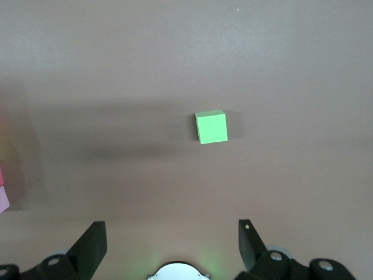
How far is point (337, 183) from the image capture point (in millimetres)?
580

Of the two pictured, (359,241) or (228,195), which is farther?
(359,241)

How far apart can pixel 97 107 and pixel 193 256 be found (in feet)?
1.602

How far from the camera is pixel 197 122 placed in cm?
47.8

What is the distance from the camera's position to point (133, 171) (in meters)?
0.571

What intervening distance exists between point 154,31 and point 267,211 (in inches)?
20.76

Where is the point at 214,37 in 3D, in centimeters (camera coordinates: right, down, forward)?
(5.6, -22.1, 47.7)

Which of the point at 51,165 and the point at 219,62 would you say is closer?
the point at 219,62

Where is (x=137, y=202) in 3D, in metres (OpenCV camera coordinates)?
(-0.135, 0.164, 0.599)

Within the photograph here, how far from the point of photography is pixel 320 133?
1.772 ft

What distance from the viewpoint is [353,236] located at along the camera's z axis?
630 mm

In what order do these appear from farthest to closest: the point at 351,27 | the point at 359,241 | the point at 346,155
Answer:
the point at 359,241 > the point at 346,155 > the point at 351,27

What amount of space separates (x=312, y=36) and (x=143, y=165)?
0.482 m

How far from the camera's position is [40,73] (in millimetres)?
500

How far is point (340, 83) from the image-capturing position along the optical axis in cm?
50.4

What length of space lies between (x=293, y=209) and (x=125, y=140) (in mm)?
476

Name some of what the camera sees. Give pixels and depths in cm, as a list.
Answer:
- single green cube (211, 127): 47.8 cm

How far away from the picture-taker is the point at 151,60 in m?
0.492
